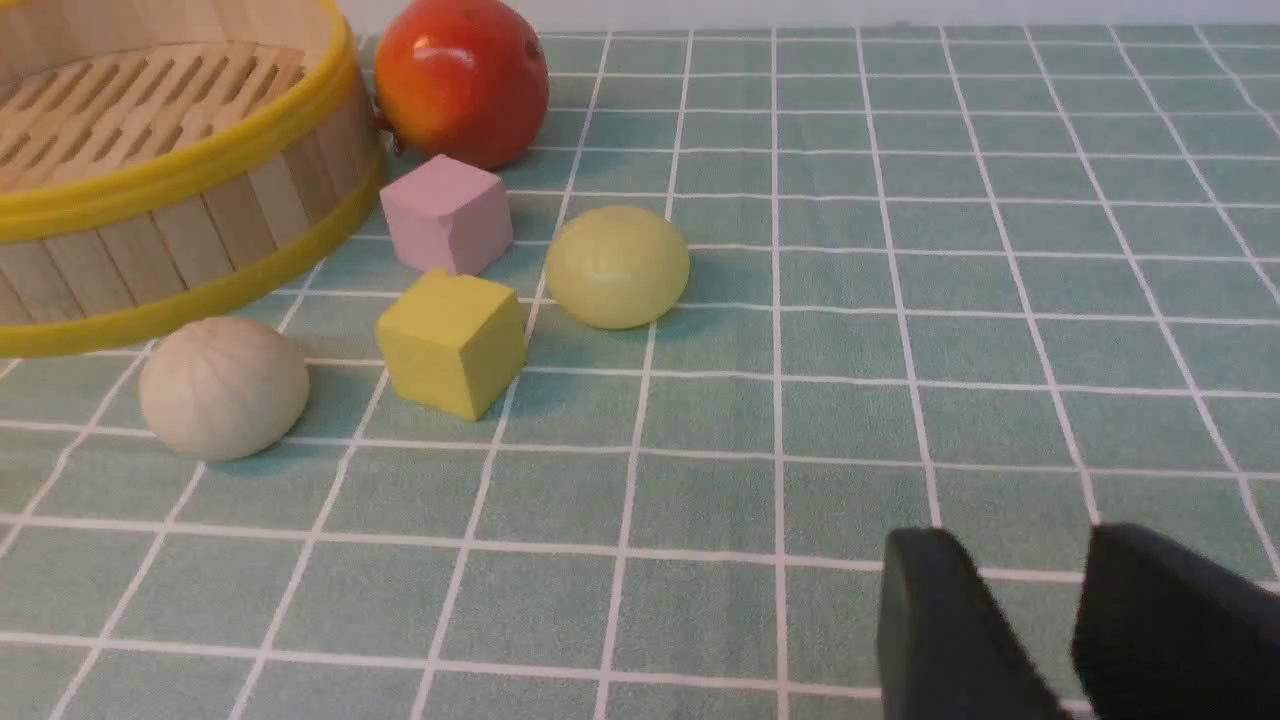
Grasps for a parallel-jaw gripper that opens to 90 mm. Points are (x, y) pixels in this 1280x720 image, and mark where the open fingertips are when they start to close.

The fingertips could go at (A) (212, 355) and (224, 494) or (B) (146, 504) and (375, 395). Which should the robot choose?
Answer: A

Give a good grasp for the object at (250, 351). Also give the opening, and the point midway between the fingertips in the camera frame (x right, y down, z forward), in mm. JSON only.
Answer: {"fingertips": [[132, 455], [329, 360]], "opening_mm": 69, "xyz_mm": [-146, 10, 314]}

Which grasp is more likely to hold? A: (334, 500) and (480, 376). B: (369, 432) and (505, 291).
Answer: B

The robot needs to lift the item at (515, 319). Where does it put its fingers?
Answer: [[355, 376], [561, 366]]

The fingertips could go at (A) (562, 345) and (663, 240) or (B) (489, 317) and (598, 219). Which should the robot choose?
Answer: A

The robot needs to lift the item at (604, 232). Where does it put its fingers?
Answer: [[514, 275], [724, 309]]

